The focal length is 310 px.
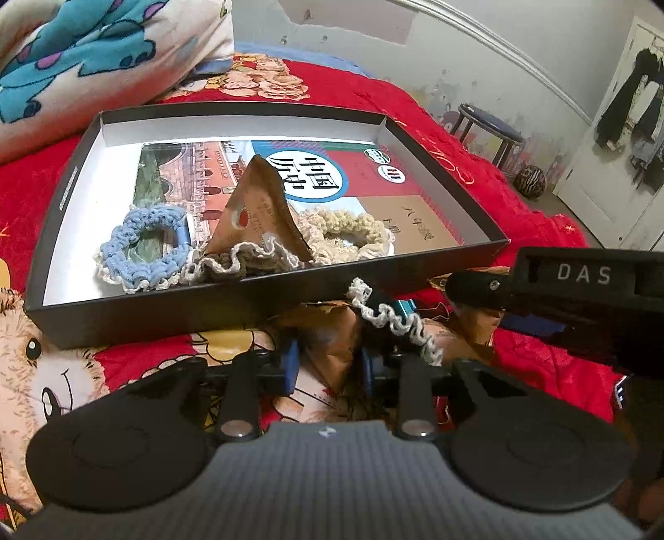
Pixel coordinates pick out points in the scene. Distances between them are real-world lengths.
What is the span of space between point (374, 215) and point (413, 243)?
0.127 ft

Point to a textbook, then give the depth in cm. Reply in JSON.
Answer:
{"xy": [365, 183], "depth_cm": 27.9}

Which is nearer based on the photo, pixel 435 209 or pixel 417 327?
pixel 417 327

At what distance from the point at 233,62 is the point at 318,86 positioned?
18.7 centimetres

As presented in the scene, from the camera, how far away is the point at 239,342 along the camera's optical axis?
0.501 feet

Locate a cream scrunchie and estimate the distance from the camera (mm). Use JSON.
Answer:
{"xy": [349, 233], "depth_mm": 215}

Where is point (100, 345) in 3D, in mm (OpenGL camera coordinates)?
(-120, -43, -126)

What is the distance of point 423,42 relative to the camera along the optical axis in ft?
3.293

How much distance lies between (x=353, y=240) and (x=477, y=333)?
0.340 ft

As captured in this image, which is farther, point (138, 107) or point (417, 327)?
point (138, 107)

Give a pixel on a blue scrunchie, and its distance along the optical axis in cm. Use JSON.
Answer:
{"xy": [145, 249], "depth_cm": 16.9}

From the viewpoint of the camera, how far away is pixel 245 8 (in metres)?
0.736

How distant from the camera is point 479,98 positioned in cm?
129.9

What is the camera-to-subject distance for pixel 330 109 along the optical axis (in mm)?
310

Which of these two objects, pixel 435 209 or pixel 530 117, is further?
pixel 530 117

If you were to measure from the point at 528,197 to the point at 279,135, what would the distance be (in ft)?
6.970

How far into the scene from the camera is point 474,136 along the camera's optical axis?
1487 mm

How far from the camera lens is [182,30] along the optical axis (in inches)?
10.04

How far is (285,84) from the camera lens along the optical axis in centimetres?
44.0

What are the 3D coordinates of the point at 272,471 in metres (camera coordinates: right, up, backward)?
(-0.010, -0.038, -0.047)
